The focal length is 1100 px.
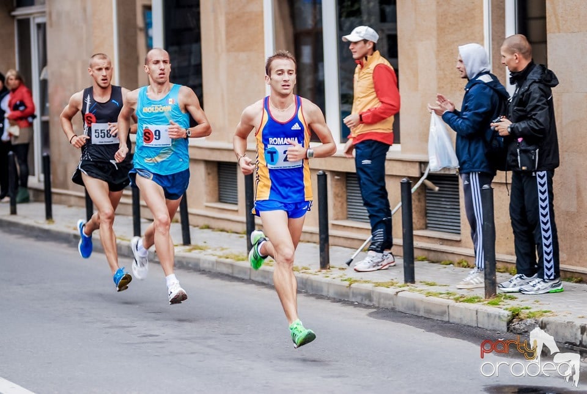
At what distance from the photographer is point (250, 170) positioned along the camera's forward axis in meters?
7.95

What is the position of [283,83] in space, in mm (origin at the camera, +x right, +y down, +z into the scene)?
(-72, -814, 7914)

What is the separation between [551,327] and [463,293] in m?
1.34

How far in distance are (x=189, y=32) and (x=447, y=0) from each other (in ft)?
18.0

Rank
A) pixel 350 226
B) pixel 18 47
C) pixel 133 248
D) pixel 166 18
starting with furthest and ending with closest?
pixel 18 47 > pixel 166 18 > pixel 350 226 > pixel 133 248

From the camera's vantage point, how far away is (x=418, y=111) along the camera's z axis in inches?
451

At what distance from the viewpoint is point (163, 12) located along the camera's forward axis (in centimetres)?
1606

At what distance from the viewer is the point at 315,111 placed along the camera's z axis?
26.6 ft

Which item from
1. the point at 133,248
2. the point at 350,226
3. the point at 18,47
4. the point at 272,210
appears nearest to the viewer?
the point at 272,210

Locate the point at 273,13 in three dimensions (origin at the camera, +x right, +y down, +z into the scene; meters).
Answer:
(-0.26, -2.30, 13.83)

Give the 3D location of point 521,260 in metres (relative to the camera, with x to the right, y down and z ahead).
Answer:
(1.94, 0.54, 9.35)

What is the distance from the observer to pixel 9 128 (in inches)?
705

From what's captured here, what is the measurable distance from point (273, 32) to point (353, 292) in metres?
4.91

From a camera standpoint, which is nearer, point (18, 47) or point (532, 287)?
point (532, 287)

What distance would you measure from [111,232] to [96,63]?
159 cm

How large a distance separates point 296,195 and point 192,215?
24.0 feet

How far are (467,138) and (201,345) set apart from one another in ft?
10.3

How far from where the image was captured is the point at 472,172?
961 centimetres

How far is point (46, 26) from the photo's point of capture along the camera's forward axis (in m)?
19.3

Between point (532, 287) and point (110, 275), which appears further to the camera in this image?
point (110, 275)

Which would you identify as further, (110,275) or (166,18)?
(166,18)

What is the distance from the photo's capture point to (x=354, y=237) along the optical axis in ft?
40.4

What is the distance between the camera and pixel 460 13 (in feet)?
35.5
